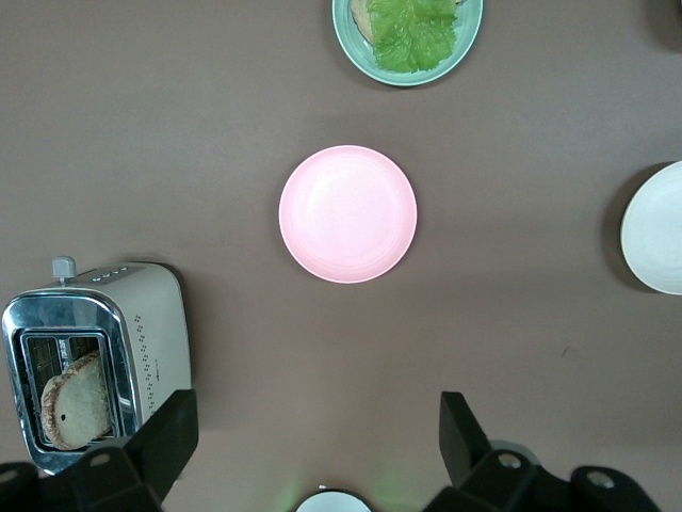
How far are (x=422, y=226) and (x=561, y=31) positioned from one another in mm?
326

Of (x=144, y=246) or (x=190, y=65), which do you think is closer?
(x=190, y=65)

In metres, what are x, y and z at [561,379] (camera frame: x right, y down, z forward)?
(0.352, 0.192, 0.665)

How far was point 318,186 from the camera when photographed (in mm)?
610

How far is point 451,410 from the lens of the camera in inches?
5.29

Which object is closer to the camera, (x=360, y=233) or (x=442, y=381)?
(x=360, y=233)

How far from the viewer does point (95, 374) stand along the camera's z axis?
508mm

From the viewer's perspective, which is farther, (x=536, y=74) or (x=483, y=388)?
(x=483, y=388)

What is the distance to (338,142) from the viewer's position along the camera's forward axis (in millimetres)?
604

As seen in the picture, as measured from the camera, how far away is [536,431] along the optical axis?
68.5cm

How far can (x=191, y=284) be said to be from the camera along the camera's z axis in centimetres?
65.2

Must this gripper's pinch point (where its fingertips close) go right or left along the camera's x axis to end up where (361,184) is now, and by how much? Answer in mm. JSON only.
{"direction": "right", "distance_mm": 36}

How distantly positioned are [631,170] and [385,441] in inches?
22.37

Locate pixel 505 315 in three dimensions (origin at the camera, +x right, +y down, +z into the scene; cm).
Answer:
(25.3, 8.6, 64.7)

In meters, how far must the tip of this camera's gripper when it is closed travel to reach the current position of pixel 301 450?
0.605

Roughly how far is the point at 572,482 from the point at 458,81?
58.2 centimetres

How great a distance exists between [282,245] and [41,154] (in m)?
0.389

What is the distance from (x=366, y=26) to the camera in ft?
1.797

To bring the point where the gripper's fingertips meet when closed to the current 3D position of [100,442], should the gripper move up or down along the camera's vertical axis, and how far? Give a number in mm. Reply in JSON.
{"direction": "down", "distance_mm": 173}

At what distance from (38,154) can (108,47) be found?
0.192m

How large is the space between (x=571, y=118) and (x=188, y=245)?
1.961ft

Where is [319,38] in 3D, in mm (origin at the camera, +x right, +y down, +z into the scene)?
(-35, -310, 575)

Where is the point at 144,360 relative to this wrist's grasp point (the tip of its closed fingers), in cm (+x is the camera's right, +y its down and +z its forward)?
(-24.6, 6.5, 36.2)

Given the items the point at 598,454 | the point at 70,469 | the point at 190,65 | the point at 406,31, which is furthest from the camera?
the point at 598,454

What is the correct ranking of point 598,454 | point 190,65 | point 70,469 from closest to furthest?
point 70,469, point 190,65, point 598,454

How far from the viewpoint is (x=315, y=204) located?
2.019 ft

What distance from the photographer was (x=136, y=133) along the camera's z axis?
1.994 feet
